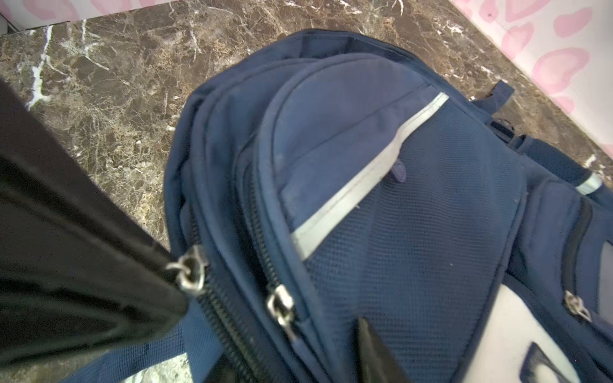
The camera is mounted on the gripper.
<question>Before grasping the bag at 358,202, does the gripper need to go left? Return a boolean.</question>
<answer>False</answer>
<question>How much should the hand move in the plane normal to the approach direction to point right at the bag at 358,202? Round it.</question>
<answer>3 cm right, then 4 cm up.</answer>
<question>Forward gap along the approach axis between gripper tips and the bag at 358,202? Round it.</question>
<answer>3 cm.</answer>
